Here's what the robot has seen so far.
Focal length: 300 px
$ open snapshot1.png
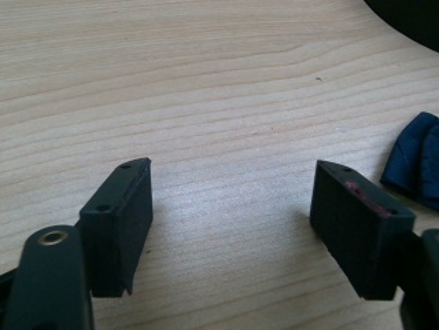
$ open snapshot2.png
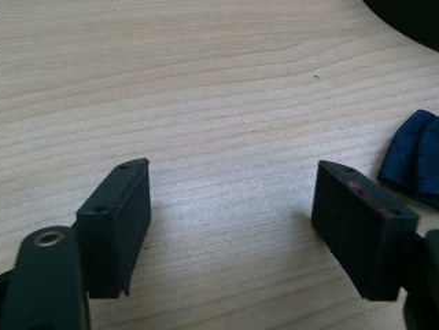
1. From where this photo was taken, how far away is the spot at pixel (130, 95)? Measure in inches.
5.3 in.
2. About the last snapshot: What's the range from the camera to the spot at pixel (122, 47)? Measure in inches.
5.9 in.
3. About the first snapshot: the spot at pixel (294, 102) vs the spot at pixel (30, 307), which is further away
The spot at pixel (294, 102).
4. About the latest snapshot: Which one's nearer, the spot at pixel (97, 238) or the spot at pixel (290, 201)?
The spot at pixel (97, 238).
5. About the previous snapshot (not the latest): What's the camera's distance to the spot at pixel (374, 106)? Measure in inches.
5.5 in.
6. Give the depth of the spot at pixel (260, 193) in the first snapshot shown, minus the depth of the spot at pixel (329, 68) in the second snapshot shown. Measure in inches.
-1.4 in.
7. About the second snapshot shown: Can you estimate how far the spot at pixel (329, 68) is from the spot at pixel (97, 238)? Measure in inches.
5.3 in.
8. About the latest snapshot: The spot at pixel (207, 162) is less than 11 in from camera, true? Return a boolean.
True
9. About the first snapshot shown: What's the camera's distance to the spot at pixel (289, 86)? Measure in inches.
5.6 in.
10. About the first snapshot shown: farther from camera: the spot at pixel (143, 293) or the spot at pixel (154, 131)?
The spot at pixel (154, 131).
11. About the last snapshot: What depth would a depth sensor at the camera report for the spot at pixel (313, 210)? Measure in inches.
4.2 in.
